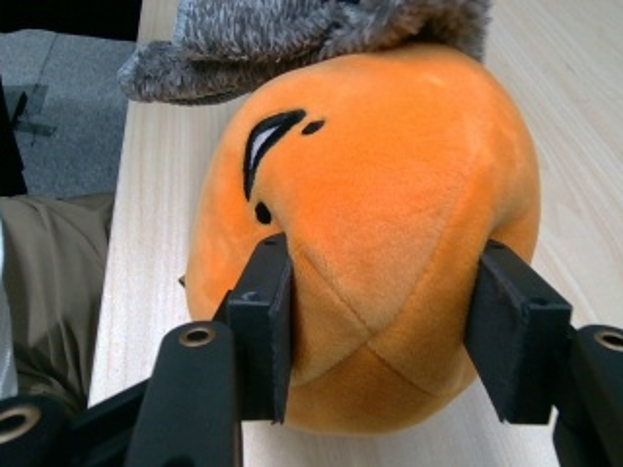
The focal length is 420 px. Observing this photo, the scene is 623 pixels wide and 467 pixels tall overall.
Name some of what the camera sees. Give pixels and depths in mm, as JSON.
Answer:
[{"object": "orange plush", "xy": [382, 176], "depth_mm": 83}, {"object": "grey cloth", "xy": [312, 35], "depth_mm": 140}]

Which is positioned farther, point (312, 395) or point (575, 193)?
point (575, 193)

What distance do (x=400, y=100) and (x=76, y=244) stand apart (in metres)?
0.28

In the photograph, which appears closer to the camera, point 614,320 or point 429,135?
point 429,135

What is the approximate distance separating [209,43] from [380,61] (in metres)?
0.07

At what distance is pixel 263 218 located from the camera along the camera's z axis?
0.320ft

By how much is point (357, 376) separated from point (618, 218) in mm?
235

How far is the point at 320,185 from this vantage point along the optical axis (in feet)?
0.28

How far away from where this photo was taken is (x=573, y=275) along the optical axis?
0.21 m

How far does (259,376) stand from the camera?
7.2cm

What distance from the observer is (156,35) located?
321mm

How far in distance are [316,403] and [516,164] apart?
0.223ft

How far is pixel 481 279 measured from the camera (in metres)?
0.08

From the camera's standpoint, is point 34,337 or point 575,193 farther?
point 34,337

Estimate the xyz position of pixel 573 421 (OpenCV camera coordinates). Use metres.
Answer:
(0.040, 0.029, 0.063)

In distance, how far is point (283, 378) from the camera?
0.08 metres

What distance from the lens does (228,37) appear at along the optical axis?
5.58 inches

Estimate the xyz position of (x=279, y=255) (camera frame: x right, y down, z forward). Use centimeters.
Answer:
(-0.6, 0.4, 8.6)
